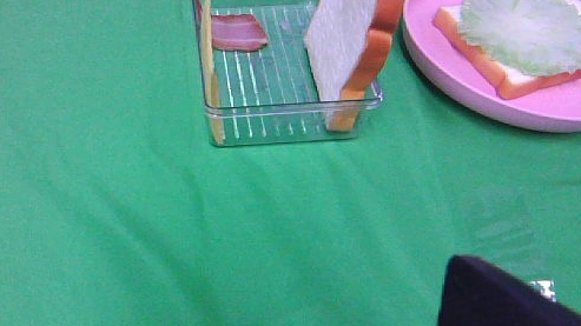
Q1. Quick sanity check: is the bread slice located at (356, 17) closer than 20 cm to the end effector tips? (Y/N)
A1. N

